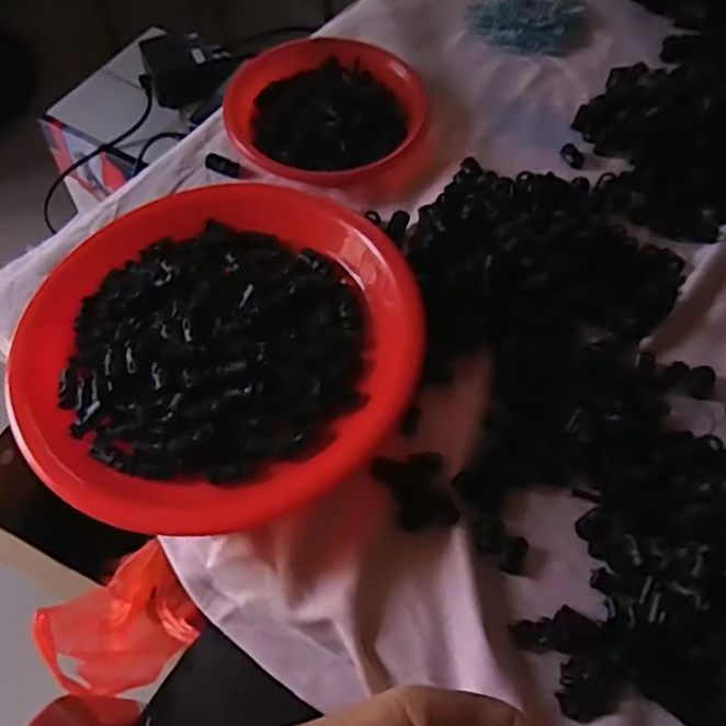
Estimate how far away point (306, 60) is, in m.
0.534
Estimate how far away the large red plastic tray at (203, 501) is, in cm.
44.2
